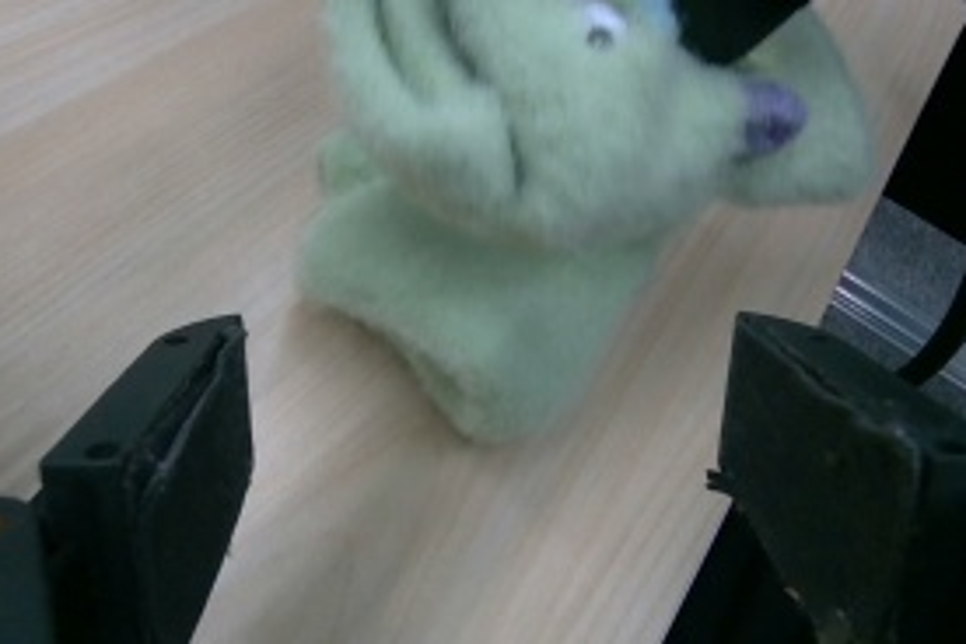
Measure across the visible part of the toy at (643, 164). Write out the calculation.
True size ≈ 11.5 cm
Opposite edges: (323, 164), (869, 164)
Apparent size = 869 - 323 = 546 px
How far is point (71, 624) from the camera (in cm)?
6.7
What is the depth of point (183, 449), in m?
0.075
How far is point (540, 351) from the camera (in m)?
0.156
